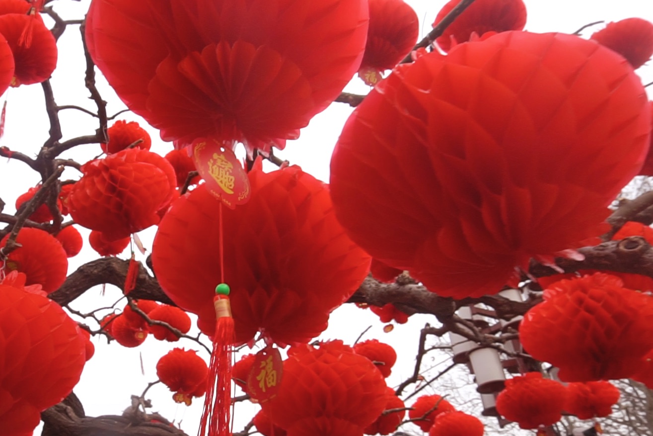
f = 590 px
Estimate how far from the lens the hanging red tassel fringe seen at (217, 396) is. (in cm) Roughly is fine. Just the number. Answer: 58
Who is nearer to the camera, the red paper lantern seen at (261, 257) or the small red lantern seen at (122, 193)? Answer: red paper lantern
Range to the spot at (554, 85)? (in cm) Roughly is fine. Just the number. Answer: 53
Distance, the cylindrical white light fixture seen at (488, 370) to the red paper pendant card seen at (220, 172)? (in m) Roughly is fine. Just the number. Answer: 3.32
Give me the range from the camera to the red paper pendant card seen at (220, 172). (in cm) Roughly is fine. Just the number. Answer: 61
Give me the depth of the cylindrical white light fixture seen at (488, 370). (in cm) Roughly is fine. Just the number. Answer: 352
